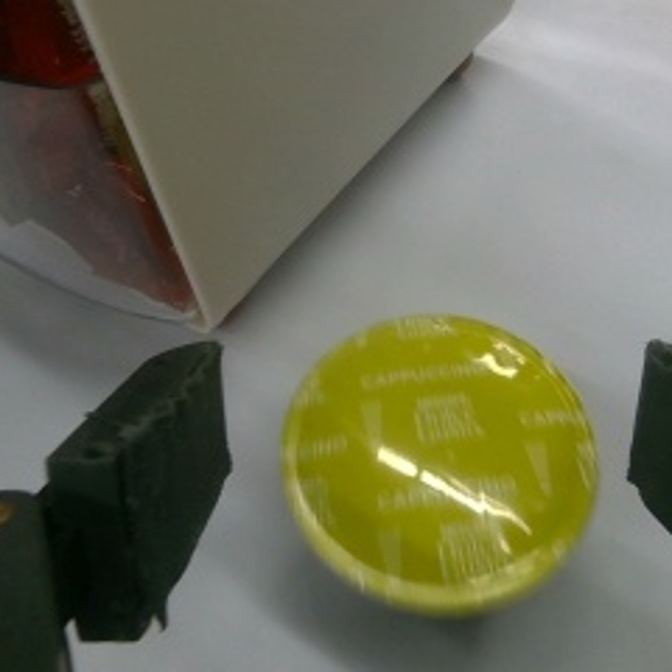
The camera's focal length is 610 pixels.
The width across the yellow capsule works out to 52mm.
